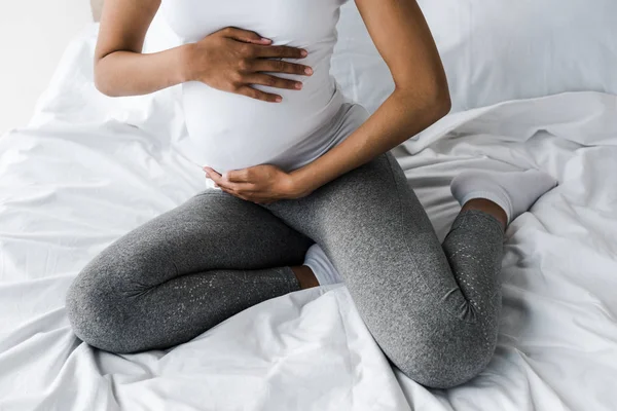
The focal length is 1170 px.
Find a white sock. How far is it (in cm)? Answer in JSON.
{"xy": [503, 188], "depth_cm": 218.8}
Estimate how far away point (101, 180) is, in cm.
238.0
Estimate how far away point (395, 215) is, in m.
1.940
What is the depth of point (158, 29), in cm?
268.5
